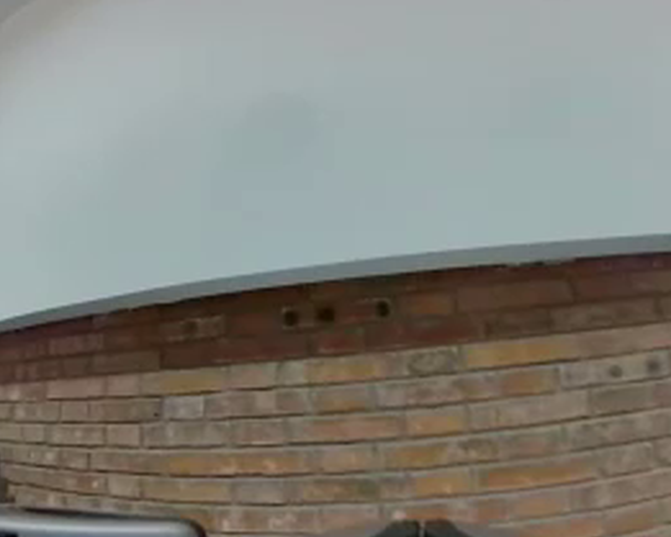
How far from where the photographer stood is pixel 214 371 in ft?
2.69

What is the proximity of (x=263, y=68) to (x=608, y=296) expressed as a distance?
911 mm

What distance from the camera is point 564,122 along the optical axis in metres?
0.66

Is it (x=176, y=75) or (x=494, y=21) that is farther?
(x=176, y=75)

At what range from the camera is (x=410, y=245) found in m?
0.65

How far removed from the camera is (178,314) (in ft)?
2.93

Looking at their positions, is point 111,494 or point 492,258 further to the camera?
point 111,494

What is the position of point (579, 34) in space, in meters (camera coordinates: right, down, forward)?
(0.523, -0.562, 0.727)

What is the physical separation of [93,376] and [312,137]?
30.63 inches

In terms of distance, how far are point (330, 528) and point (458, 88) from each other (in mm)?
906

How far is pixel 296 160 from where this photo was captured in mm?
769

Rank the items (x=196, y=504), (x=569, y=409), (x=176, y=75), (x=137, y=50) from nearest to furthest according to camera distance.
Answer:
1. (x=569, y=409)
2. (x=196, y=504)
3. (x=176, y=75)
4. (x=137, y=50)

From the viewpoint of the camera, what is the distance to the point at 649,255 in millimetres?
649

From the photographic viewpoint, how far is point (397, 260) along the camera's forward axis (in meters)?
0.67

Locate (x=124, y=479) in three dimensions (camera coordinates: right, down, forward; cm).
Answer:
(-51.3, 46.6, 79.7)

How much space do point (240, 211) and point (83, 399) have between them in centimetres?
64.5

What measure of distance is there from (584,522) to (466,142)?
29.72 inches

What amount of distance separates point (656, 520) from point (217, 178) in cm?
111.4

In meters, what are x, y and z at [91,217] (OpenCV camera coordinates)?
(-0.579, -0.133, 0.890)

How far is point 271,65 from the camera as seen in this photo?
890 mm

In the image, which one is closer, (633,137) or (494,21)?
(633,137)

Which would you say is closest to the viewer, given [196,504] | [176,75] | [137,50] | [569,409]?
[569,409]

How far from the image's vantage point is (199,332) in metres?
0.86
